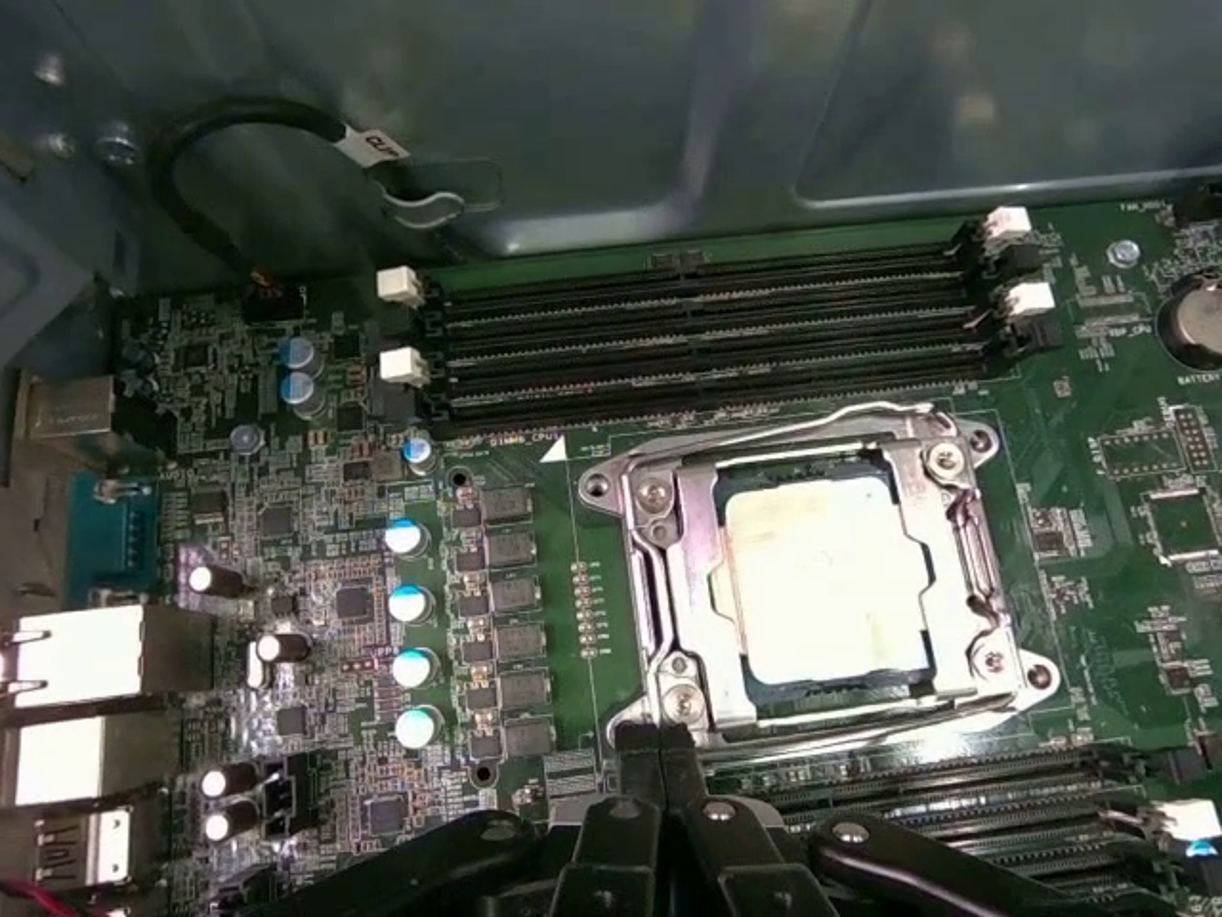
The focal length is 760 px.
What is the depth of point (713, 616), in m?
0.166
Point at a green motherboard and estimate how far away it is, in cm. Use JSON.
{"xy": [1125, 574], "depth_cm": 17.7}
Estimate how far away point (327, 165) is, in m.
0.156
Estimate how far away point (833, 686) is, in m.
0.164
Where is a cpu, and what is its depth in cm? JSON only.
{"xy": [825, 570], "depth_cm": 16.8}
